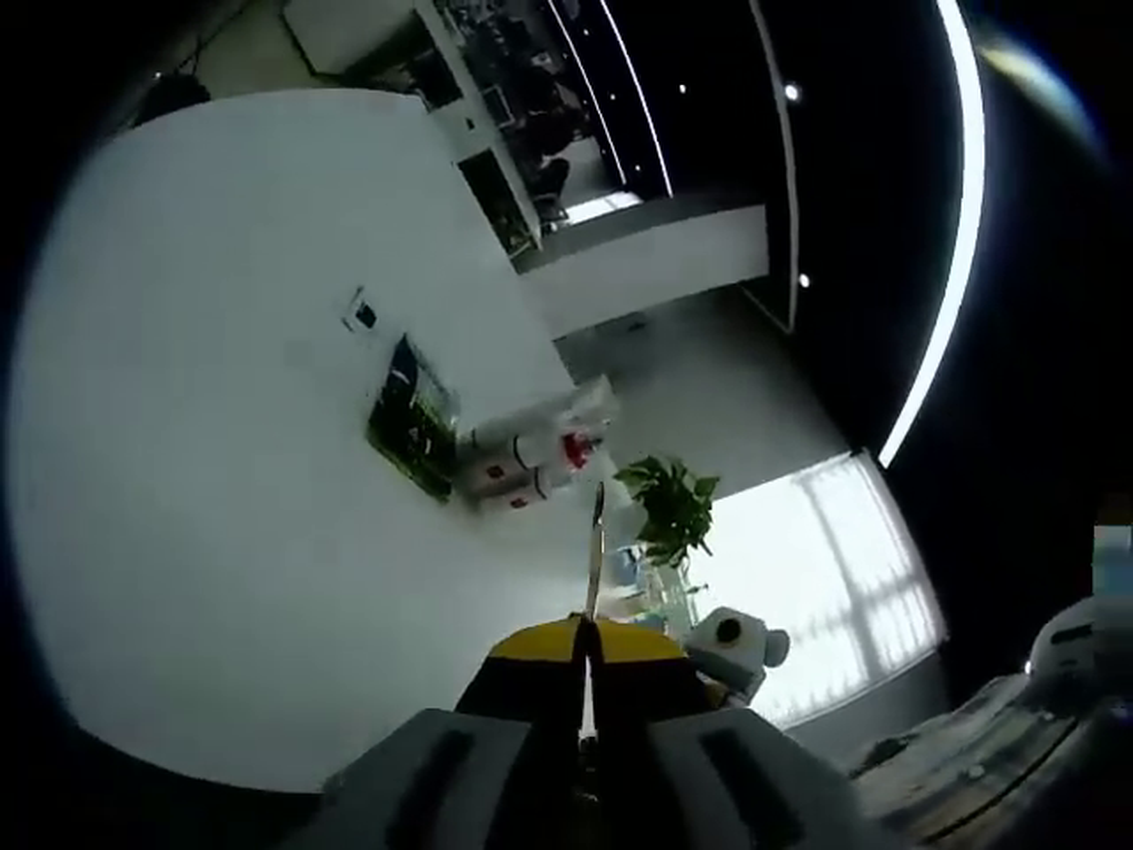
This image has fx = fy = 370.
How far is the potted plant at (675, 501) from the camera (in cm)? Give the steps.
Actual size ≈ 30.7 cm
Endpoints: (661, 461), (691, 547)
Size in pixels = sqrt((691 - 661)^2 + (547 - 461)^2) = 91 px
Distance = focal length * actual size / size in pixels = 370 * 30.7 / 91 = 124.8 cm
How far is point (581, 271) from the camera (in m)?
2.60
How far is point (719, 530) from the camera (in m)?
2.49
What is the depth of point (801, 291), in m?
2.64
